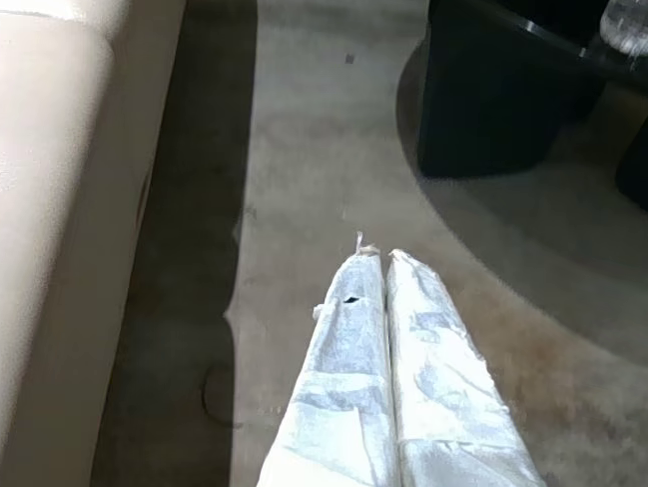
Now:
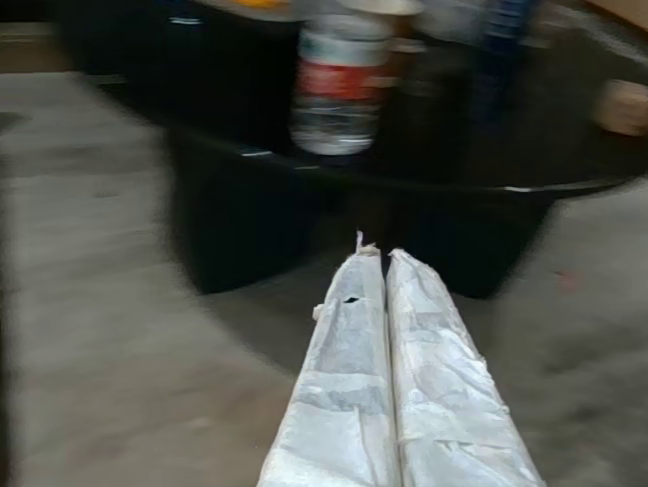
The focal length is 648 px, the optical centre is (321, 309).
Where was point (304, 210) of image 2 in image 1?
[550, 113]
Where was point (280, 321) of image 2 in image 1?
[492, 220]
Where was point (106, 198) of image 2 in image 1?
[349, 63]
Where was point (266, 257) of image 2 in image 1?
[496, 154]
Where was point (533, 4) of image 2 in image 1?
out of view
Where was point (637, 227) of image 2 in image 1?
out of view
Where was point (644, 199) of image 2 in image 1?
out of view
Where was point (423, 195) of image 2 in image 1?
out of view
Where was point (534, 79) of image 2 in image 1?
out of view
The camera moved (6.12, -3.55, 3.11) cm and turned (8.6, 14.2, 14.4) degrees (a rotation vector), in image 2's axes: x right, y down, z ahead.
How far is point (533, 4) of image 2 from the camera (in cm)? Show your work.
In image 1: out of view, so can't triangulate
Depth by eye ≈ 87.9 cm
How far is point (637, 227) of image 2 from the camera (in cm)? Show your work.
In image 1: out of view, so can't triangulate
Depth by eye ≈ 145.2 cm
